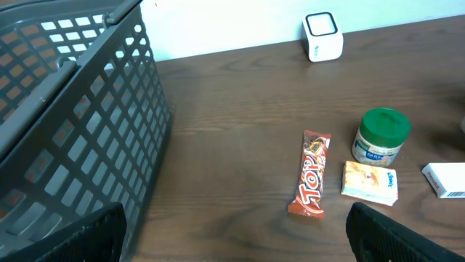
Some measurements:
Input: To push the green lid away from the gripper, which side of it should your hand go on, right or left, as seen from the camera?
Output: left
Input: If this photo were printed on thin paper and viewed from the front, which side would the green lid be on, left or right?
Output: right
